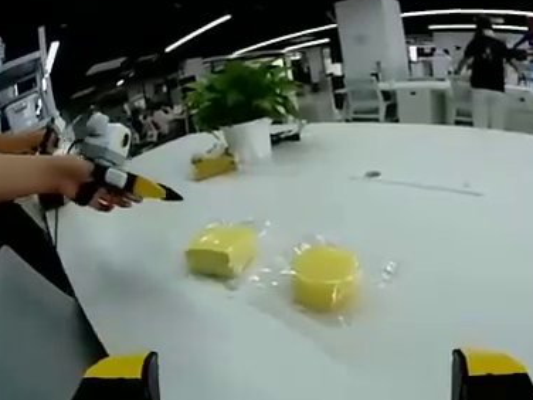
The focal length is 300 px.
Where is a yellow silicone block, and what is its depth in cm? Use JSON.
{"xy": [325, 271], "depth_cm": 32.0}
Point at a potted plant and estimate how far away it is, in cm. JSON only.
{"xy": [247, 97], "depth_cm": 81.0}
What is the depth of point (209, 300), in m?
0.365
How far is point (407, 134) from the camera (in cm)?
95.5
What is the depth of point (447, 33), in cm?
470.3
